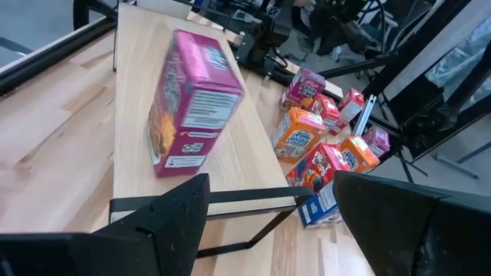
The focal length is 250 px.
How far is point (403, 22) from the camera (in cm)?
368.6
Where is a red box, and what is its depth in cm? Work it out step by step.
Pixel: (312, 172)
Opposite edges: (307, 156), (326, 184)
Size in pixels = sqrt((326 - 307)^2 + (184 - 156)^2) = 34 px
True size ≈ 6.5 cm
Depth = focal length * true size / size in pixels = 250 * 6.5 / 34 = 47.8 cm
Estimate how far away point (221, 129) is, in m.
0.219
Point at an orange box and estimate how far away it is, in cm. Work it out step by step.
Pixel: (362, 160)
Opposite edges: (346, 139), (368, 169)
Size in pixels = sqrt((368 - 346)^2 + (169 - 139)^2) = 37 px
True size ≈ 7.5 cm
Depth = focal length * true size / size in pixels = 250 * 7.5 / 37 = 50.7 cm
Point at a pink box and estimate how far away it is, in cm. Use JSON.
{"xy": [198, 93], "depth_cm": 17.7}
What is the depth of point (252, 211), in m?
0.276
